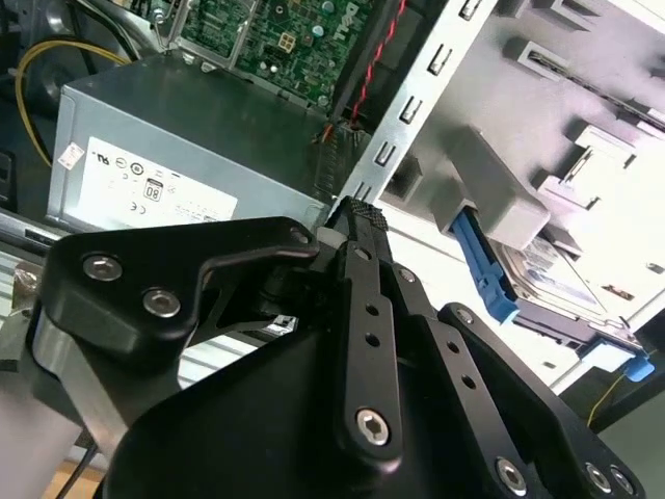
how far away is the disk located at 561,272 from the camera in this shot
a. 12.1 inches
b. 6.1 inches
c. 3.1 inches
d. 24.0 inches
a. 12.1 inches
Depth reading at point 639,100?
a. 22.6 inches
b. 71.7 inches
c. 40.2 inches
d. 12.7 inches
d. 12.7 inches
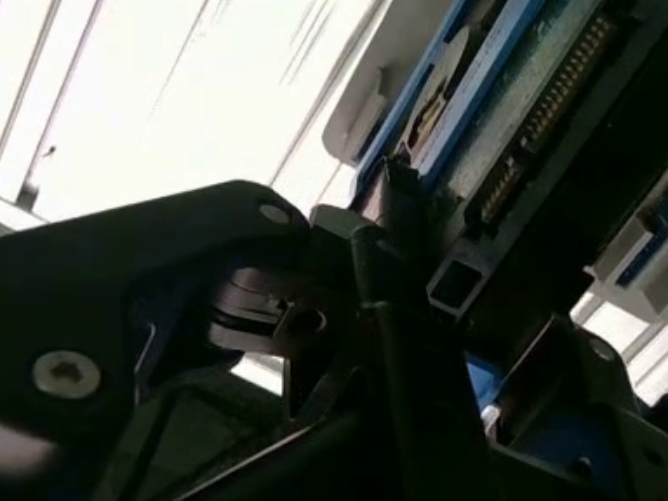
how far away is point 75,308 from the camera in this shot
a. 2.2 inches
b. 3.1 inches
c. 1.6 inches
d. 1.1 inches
b. 3.1 inches
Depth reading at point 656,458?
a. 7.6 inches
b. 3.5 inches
b. 3.5 inches
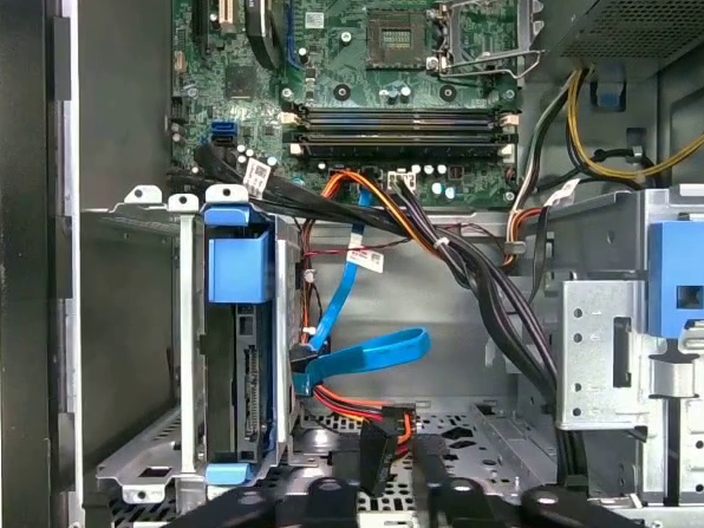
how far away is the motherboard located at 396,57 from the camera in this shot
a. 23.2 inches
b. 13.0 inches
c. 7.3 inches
b. 13.0 inches
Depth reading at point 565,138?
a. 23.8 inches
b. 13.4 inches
b. 13.4 inches
